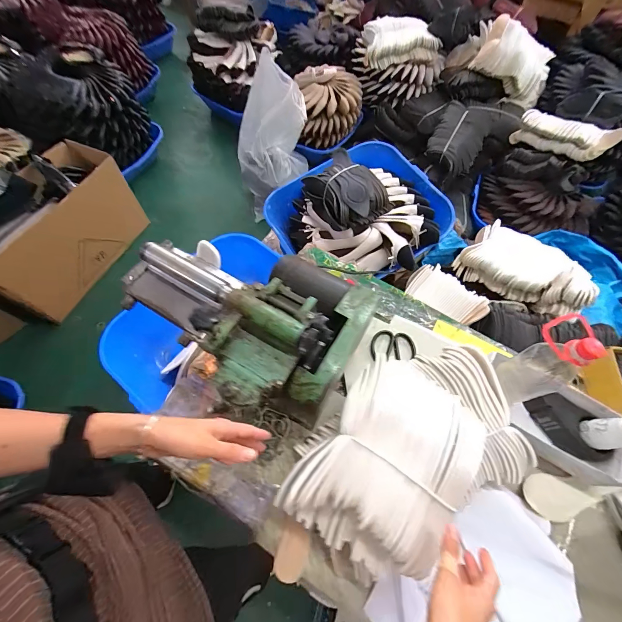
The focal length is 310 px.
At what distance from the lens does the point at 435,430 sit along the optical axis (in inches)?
17.78

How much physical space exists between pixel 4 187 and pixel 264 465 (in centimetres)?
158.3

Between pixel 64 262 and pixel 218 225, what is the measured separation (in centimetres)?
76.9

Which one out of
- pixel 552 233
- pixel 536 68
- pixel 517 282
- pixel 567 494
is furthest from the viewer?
pixel 536 68

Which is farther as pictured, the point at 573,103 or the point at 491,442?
the point at 573,103

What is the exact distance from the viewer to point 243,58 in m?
1.991

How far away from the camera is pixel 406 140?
180.0cm

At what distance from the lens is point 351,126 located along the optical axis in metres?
1.817

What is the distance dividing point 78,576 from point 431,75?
2334 mm

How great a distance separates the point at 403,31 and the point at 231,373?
6.952 feet

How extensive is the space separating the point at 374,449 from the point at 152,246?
480 mm

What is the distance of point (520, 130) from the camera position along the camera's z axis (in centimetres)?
154.8

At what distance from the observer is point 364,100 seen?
6.459ft

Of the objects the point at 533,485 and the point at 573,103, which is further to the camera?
the point at 573,103

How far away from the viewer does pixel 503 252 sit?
3.359ft

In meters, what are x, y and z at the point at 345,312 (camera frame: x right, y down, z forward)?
(0.059, 0.003, 0.517)

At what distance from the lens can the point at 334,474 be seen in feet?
1.468

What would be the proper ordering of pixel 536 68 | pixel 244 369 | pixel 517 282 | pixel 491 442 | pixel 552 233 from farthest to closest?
pixel 536 68
pixel 552 233
pixel 517 282
pixel 491 442
pixel 244 369

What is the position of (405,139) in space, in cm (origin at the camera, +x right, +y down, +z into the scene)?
(57.4, -104.0, 179.9)

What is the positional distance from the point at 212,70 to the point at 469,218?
6.233 ft

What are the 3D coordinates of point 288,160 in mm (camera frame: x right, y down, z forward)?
(-119, -818, 1640)

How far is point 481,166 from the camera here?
169.4 centimetres

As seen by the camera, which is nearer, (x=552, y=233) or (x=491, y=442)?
(x=491, y=442)
